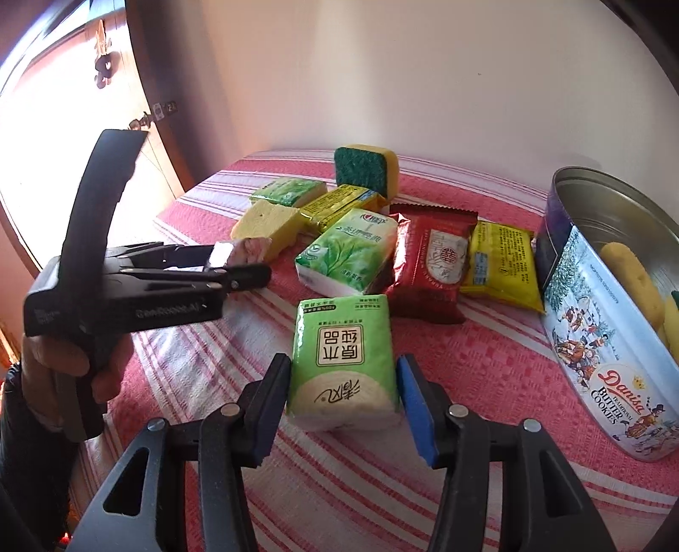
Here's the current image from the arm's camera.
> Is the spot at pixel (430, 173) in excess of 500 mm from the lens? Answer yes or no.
no
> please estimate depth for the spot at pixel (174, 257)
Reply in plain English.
Approximately 184 mm.
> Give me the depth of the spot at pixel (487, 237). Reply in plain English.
About 163 mm.
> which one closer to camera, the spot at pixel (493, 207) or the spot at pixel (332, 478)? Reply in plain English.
Closer: the spot at pixel (332, 478)
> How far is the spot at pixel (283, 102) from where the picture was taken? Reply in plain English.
It's about 392 mm away.
